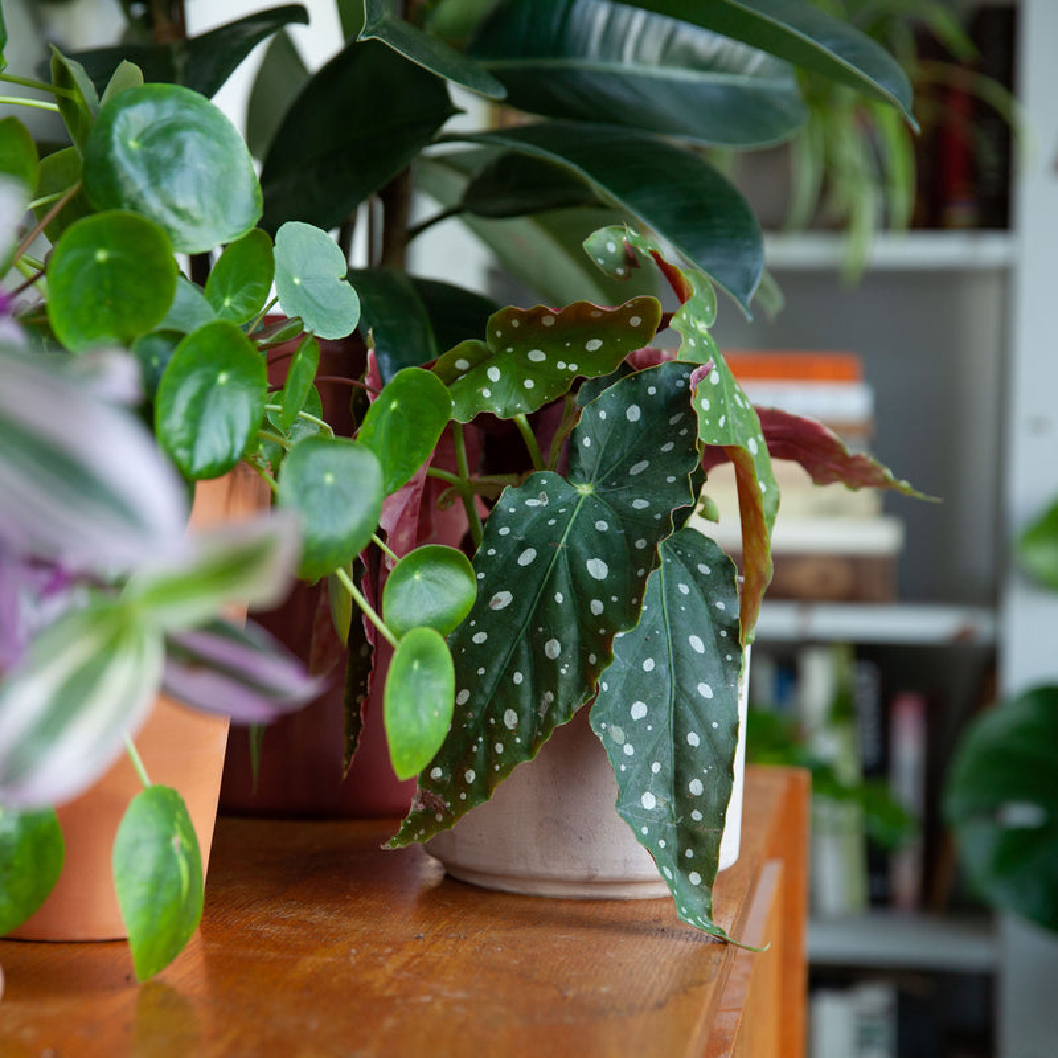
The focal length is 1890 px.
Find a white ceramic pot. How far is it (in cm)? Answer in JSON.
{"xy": [569, 827], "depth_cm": 64.3}
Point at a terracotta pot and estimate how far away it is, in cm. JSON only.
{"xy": [165, 763], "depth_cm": 57.7}
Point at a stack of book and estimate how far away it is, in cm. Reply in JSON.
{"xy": [812, 513], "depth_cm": 170.4}
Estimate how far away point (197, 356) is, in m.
0.492
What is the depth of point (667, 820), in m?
0.595
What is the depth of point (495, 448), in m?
0.711
